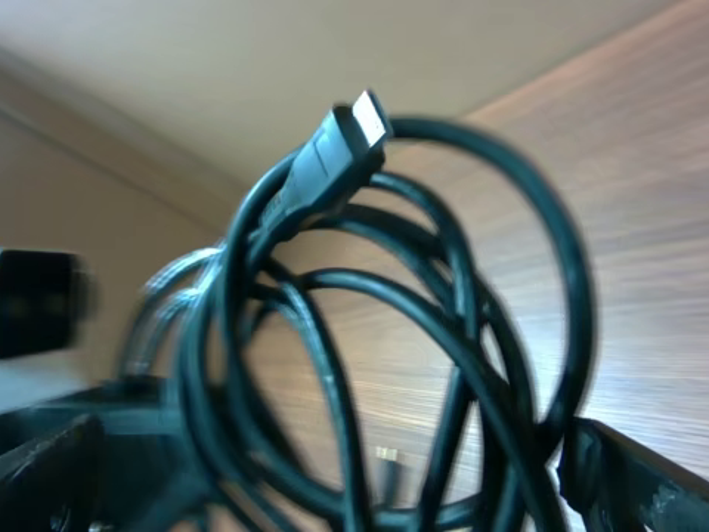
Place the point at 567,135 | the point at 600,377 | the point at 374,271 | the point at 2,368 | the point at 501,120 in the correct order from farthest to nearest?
the point at 374,271, the point at 501,120, the point at 567,135, the point at 600,377, the point at 2,368

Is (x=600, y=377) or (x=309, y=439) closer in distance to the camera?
(x=600, y=377)

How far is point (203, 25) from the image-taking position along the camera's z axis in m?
0.591

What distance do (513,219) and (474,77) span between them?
0.644ft

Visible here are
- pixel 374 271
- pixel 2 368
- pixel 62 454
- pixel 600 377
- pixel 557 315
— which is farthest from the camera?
pixel 374 271

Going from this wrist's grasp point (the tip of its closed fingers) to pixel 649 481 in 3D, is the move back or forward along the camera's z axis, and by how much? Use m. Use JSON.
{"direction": "back", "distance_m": 0.023}

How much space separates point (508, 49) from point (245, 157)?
50.8 centimetres

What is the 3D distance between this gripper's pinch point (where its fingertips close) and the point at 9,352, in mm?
150

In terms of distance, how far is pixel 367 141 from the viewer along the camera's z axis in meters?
0.094

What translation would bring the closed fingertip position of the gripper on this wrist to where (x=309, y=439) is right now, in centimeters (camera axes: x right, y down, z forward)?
(-5.0, 16.7, 45.9)

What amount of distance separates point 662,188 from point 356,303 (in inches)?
14.00

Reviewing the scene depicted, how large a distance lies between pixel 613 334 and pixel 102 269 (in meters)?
0.777

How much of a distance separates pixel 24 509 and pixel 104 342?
2.688ft

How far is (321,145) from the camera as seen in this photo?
10.1cm

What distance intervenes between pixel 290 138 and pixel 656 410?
0.628 metres

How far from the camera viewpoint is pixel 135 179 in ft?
2.782

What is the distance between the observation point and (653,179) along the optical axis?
0.347 metres

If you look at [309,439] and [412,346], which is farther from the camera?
[309,439]

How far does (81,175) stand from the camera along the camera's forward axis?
81.0 cm

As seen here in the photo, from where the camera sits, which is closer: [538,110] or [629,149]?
[629,149]

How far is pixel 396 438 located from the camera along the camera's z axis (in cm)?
43.8

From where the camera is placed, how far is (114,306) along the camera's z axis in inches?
31.82

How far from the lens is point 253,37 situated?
1.920ft

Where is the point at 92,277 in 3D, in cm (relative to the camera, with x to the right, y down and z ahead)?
(-44.6, 1.9, 79.9)

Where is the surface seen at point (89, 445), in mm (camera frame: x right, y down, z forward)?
(-50, 34, 87)

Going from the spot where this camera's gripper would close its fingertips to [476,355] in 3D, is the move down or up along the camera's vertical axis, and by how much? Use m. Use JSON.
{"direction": "up", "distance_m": 0.018}

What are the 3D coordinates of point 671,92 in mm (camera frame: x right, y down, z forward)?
(241, -132, 368)
